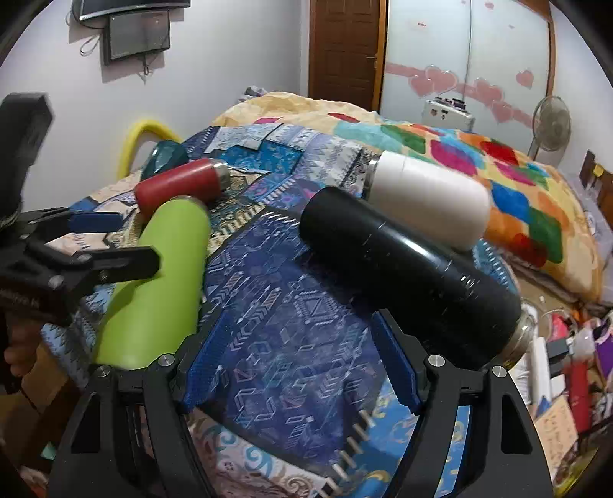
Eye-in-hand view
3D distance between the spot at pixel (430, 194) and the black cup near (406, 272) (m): 0.11
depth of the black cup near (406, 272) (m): 0.14
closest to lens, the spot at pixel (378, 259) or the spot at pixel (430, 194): spot at pixel (378, 259)
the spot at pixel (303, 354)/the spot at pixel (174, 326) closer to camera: spot at pixel (174, 326)
